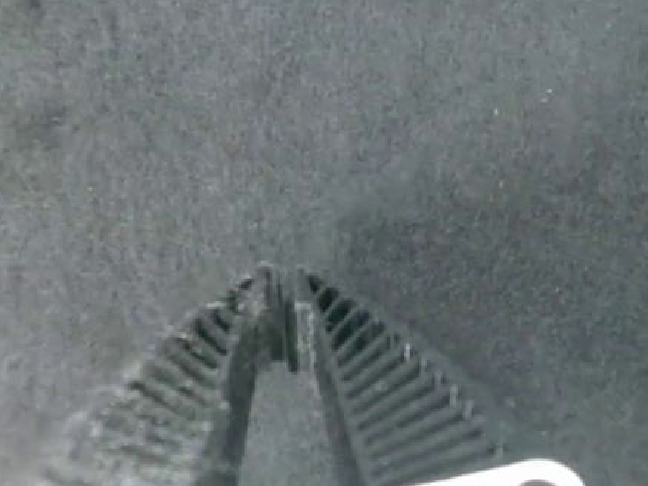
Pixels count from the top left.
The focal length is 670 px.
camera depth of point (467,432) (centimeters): 8.9
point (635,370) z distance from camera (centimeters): 13.8
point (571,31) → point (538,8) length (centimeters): 0.8
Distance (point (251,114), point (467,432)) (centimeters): 7.7
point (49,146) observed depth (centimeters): 13.8
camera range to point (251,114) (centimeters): 13.6
